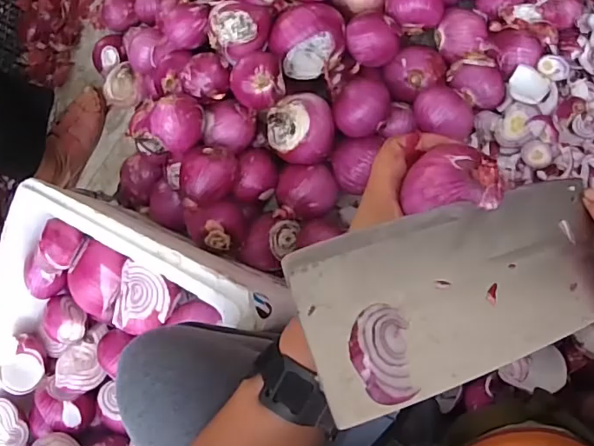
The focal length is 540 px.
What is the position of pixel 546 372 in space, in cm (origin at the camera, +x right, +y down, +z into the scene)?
(30.2, 18.7, 58.9)

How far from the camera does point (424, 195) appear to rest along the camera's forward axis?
29.9cm

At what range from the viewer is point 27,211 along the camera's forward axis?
2.227 feet

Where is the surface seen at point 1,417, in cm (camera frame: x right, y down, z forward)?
(-46.2, 29.9, 69.5)

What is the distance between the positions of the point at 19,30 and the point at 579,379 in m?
1.311

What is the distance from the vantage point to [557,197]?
0.299 m

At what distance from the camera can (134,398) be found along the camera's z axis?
1.242 ft

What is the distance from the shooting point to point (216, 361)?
0.391 m

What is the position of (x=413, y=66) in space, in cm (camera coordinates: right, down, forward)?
(15.7, -21.5, 69.9)

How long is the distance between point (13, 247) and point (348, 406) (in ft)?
2.067

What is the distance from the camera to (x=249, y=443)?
0.310 metres

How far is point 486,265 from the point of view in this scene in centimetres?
26.8

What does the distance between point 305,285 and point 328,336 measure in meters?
0.027

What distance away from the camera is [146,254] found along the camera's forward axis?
586 millimetres

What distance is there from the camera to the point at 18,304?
716 millimetres
